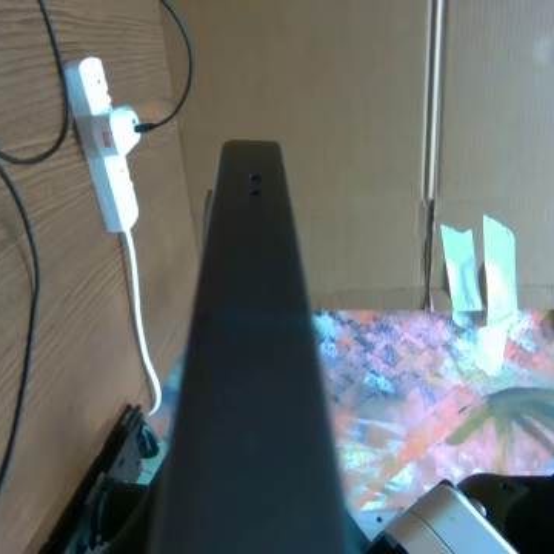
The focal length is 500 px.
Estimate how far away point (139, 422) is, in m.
0.678
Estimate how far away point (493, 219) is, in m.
0.861
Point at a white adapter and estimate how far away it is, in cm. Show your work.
Pixel: (105, 122)
Edges: (87, 57), (136, 220)
Apparent size = sqrt((136 - 87)^2 + (220 - 57)^2) = 170 px
True size: about 20.4 cm
Distance from the camera = focal length * true size / apparent size = 500 * 20.4 / 170 = 60.0 cm
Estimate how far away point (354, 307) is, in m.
0.977
